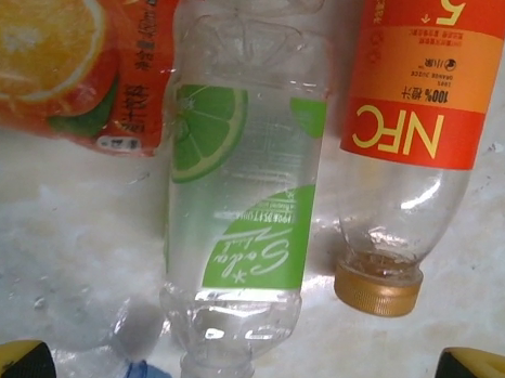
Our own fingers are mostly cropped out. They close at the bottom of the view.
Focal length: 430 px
1. alignment move for the blue-capped bottle at (65,369) in inches?
You'd go 3.3 in to the left and 3.3 in down.
2. Distance from the jaw tips to the orange-label bottle at (422,108) along the approach axis in inches?
Estimated 3.7 in.
3. What lateral offset do the fingertips have to make up to be aligned with the orange-label bottle at (422,108) in inches?
Estimate: 2.7 in to the right.
4. How far ahead along the tool axis is the blue-capped bottle at (65,369) from the TCP in inches?
3.0 in or so.
5. Using the camera on my hand, how far up or down is the orange-label bottle at (422,108) from where I point in inches?
Moving 1.4 in up aligns it.
6. How far must I push the gripper forward so the fingertips line up with the green-label bottle at (238,207) in inches?
2.6 in or so.
